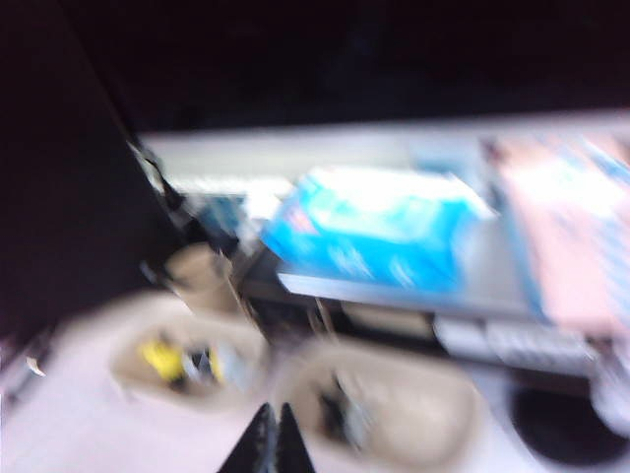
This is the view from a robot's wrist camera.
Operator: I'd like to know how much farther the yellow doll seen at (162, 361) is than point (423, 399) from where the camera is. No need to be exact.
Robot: Depth difference is 0.08 m.
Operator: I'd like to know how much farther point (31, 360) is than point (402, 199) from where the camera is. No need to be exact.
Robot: Depth difference is 0.15 m.
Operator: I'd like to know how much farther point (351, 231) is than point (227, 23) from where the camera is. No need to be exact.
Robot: Depth difference is 0.07 m.
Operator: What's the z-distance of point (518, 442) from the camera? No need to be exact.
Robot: Roughly 0.40 m.
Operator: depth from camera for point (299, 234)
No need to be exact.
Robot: It's 0.45 m away.
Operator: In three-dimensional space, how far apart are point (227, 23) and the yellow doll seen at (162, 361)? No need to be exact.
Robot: Around 0.38 m.
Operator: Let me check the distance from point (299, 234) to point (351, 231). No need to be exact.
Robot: Roughly 0.06 m.
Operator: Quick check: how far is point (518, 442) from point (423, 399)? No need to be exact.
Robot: They're about 0.09 m apart.
